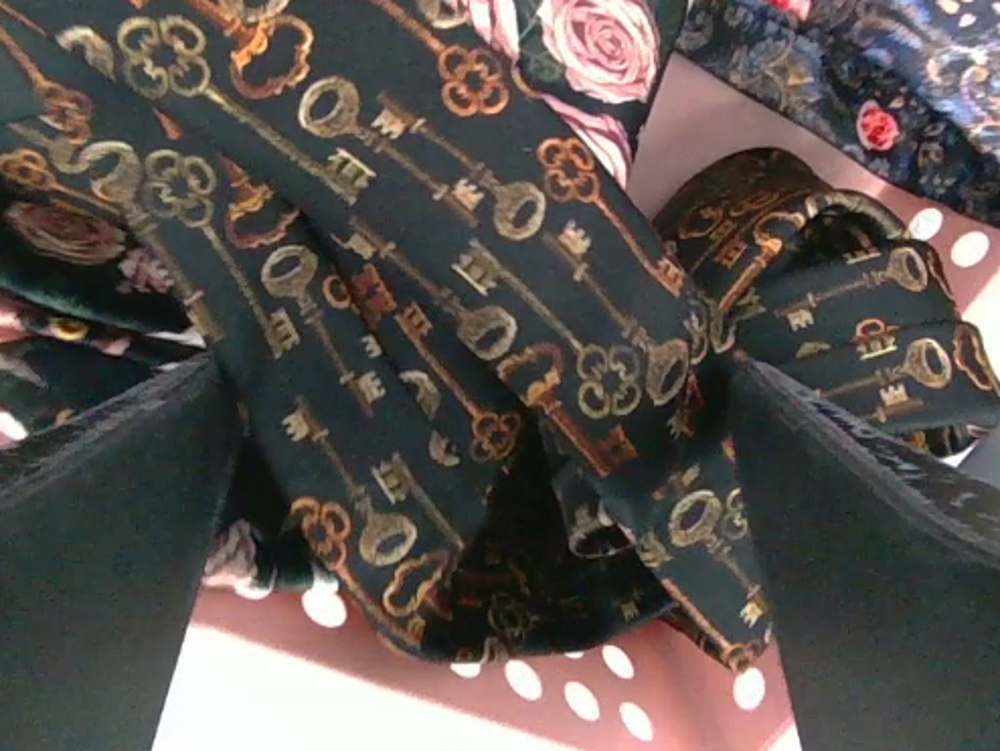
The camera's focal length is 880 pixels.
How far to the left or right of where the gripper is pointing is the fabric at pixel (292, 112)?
Left 2.6 cm.
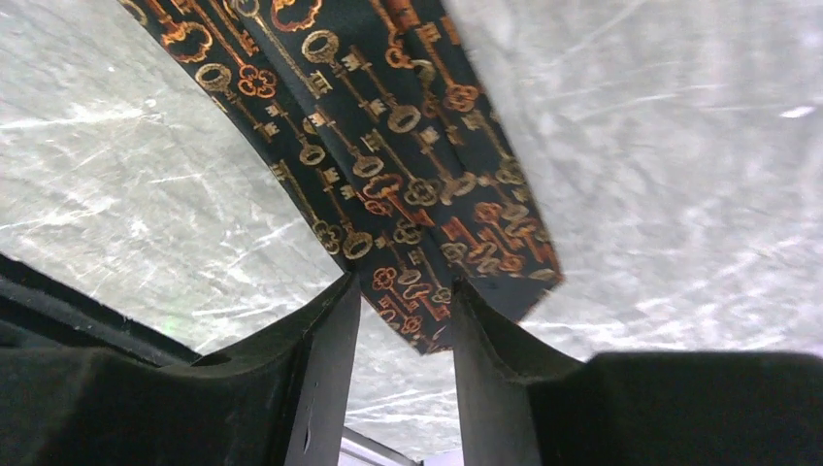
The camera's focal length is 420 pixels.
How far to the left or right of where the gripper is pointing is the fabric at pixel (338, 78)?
Left 1.7 cm.
